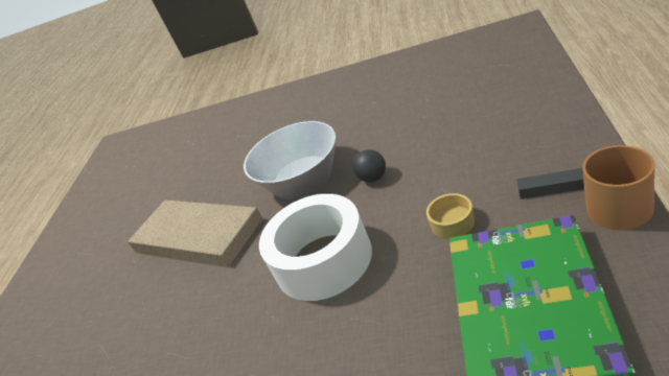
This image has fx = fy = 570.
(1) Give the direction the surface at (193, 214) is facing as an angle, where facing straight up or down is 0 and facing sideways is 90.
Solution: 0 deg
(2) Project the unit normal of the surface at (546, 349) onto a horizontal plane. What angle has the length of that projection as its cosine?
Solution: 90 deg
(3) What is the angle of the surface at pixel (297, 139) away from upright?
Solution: 24 deg
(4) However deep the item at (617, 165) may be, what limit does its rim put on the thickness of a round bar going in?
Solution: 53mm
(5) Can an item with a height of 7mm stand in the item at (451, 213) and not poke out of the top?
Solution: yes
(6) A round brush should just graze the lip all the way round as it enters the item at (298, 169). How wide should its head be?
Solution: 120mm
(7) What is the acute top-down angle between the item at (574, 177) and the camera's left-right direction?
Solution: 7 deg
